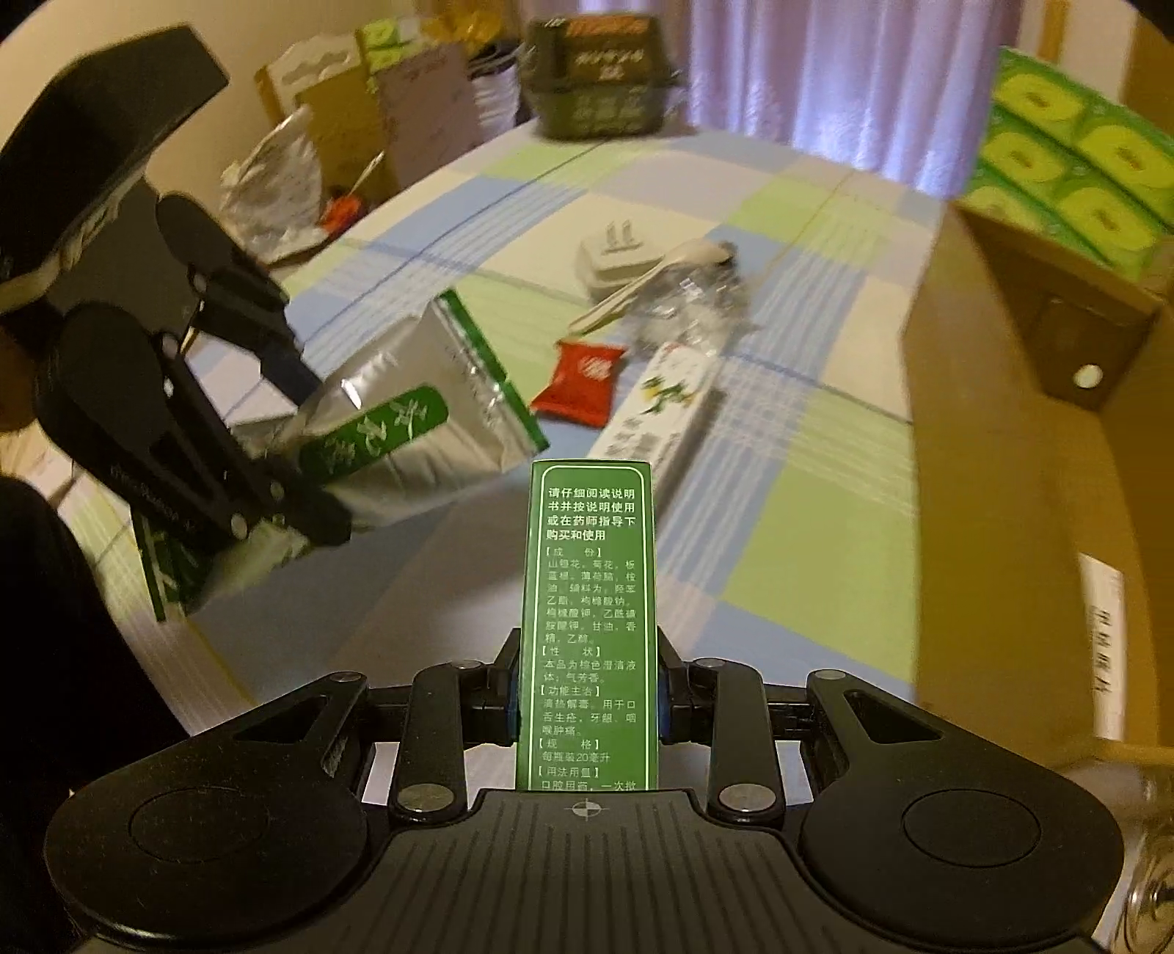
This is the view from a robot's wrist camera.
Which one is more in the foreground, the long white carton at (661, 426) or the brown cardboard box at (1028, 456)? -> The brown cardboard box, by the look of it.
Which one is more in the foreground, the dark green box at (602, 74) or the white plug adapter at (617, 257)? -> The white plug adapter, by the look of it.
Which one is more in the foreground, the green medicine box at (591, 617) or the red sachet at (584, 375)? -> The green medicine box, by the look of it.
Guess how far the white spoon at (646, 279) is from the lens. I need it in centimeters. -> Its depth is about 37.8 cm.
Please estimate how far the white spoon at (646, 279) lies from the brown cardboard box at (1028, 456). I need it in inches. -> Estimated: 11.5 in.
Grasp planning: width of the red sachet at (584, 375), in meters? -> Just about 0.039 m.
